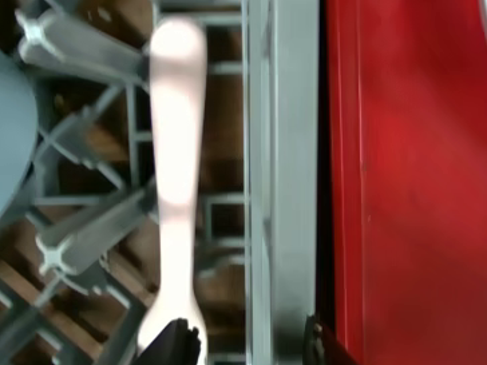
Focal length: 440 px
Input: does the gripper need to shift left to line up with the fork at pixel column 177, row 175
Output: Yes
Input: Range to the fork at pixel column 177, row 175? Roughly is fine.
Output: The camera is 16 cm from the fork at pixel column 177, row 175.
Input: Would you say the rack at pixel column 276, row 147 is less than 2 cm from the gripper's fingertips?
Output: No
